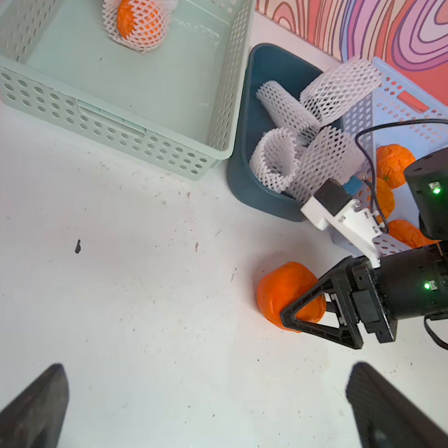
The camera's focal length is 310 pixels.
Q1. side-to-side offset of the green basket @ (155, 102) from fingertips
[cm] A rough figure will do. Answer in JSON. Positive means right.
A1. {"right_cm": -7}

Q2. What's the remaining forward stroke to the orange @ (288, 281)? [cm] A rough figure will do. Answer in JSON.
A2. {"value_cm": 21}

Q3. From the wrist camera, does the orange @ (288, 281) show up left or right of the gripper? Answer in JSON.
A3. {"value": "right"}

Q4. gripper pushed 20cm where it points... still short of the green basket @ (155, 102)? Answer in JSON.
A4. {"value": true}

